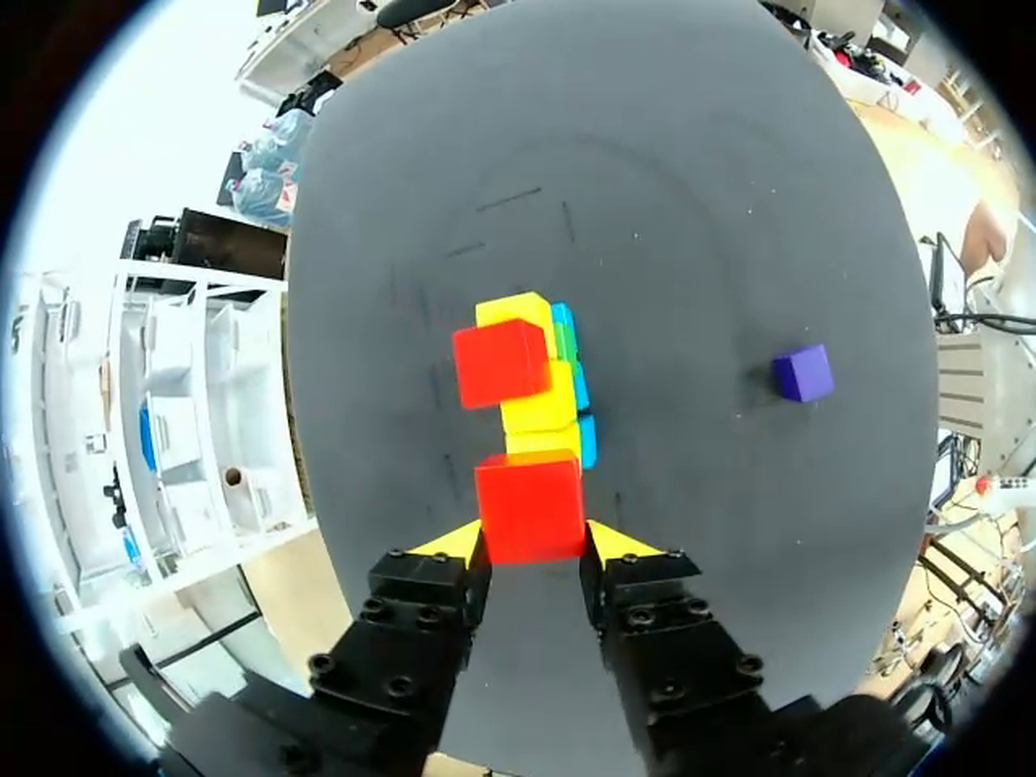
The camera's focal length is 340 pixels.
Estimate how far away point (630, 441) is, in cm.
22.8
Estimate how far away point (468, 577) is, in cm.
7.3
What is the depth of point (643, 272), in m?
0.217
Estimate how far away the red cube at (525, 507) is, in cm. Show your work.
Real size ≈ 3.1 cm
Endpoints: (480, 512), (581, 503)
Size in pixels = √((581 - 480)² + (512 - 503)²) = 101 px
Depth = focal length × real size / size in pixels = 340 × 3.1 / 101 = 10.4 cm
